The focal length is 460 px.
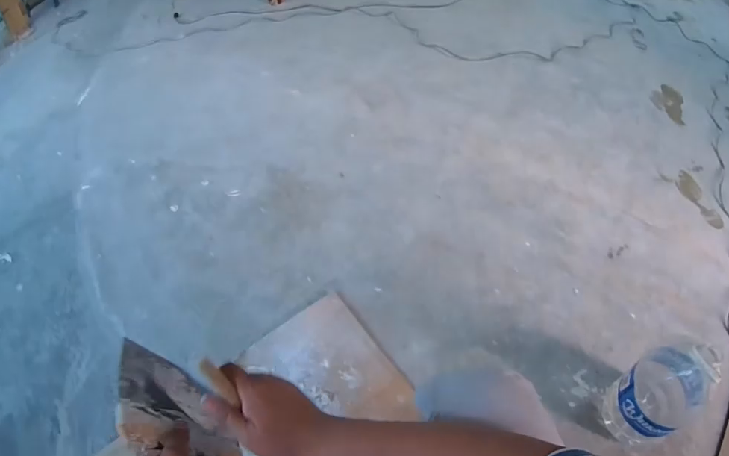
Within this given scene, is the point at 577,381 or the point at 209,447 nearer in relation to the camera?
the point at 209,447

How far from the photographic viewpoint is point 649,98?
142.4cm

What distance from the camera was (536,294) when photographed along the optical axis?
1015 millimetres

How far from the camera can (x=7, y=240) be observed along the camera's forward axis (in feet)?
4.177

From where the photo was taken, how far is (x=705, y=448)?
71.8cm

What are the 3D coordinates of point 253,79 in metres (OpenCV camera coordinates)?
(-0.435, -0.572, 1.667)

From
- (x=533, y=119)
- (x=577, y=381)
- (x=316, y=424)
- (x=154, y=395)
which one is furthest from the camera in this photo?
(x=533, y=119)

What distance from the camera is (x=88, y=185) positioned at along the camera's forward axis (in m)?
1.376

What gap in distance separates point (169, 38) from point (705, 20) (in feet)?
9.271

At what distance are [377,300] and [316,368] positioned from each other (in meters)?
0.216

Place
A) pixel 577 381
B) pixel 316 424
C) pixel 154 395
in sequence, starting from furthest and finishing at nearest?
pixel 577 381 → pixel 154 395 → pixel 316 424

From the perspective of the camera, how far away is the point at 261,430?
0.395 meters

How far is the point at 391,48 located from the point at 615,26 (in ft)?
3.459

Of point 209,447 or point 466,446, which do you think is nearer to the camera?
point 466,446

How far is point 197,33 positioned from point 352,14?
75.5 centimetres

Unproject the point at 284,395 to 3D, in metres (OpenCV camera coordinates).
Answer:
(-0.079, 0.155, 0.407)

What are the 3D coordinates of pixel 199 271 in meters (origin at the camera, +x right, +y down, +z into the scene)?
(-0.432, 0.105, 1.135)

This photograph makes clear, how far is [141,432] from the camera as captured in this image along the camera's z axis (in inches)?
15.48

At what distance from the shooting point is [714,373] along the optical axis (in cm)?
51.4

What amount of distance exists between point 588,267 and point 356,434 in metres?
0.874

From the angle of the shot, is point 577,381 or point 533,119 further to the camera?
point 533,119

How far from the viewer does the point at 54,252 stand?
3.984 ft

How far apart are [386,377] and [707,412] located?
75.9 centimetres
